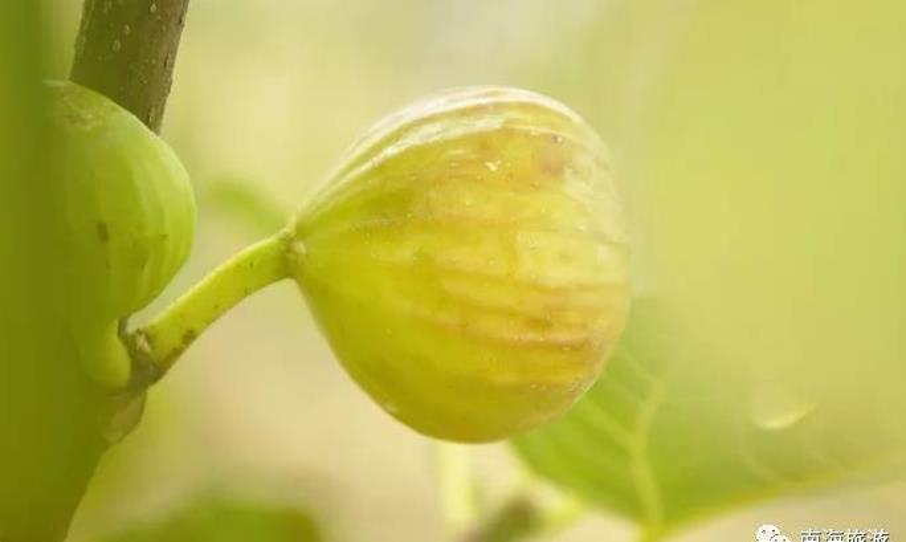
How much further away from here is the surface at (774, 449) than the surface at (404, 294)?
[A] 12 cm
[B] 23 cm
[A]
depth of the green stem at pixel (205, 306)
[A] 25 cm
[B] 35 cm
[A]
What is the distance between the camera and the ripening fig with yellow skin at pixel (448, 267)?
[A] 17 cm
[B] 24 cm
[B]
